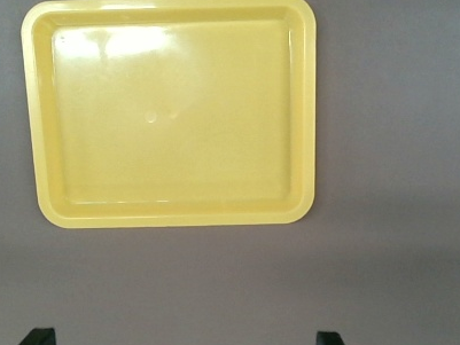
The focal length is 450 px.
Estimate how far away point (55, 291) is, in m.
0.59
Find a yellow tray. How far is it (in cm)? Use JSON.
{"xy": [172, 103], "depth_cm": 54.2}
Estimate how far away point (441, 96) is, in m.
0.53
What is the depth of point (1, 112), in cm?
54.7
